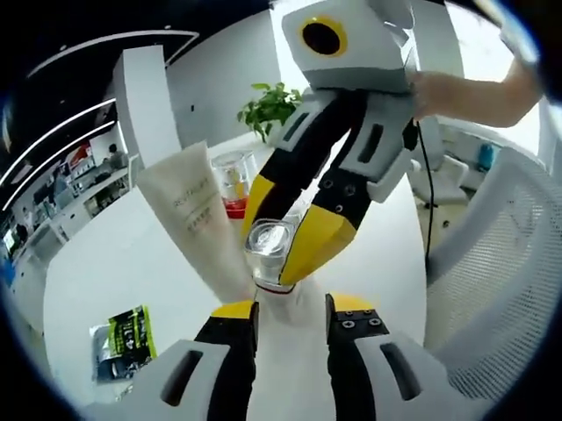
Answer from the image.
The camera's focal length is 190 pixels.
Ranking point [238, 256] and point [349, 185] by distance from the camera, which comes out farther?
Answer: Point [238, 256].
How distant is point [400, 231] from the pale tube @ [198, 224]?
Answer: 301 millimetres.
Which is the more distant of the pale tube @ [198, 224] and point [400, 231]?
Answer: Point [400, 231].
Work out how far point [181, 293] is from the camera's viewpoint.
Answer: 224 millimetres.
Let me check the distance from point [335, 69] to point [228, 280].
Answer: 170 millimetres.
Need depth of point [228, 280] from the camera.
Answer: 140 millimetres.
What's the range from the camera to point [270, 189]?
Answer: 115 millimetres.
